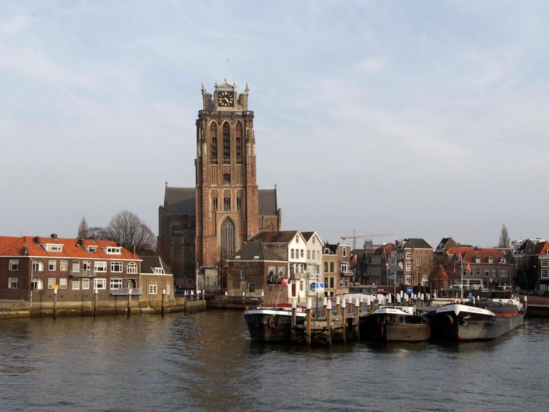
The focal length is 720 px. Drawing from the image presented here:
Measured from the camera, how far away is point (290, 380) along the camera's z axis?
132 feet

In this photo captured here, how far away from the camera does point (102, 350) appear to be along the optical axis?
50.4 metres

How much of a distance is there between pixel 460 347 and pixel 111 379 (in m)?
29.1

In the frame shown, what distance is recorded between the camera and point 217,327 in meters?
70.5

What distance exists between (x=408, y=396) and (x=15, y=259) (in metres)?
54.4

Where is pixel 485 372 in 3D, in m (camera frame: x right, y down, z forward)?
(13.00, 10.28, 44.66)

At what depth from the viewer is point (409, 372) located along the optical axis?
43.5 meters

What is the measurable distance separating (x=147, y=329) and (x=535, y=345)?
3370 centimetres

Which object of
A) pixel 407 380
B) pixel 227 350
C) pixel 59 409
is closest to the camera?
pixel 59 409

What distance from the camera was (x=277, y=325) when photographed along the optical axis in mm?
54292

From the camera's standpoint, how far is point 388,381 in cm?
4064

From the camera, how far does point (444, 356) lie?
5114 centimetres

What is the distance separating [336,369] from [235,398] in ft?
33.7

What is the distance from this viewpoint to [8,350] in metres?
48.9

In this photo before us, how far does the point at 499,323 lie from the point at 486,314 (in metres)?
5.34

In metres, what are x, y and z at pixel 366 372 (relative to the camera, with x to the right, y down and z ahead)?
(5.57, 10.03, 43.60)

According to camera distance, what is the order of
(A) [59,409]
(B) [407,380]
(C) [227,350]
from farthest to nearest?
(C) [227,350] > (B) [407,380] > (A) [59,409]

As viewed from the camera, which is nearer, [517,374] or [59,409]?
[59,409]

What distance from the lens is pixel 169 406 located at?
33767 mm

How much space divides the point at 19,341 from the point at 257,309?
18.1 metres

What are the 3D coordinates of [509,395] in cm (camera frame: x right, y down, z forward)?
(1232, 991, 3793)

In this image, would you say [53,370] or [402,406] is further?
[53,370]

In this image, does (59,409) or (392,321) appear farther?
(392,321)
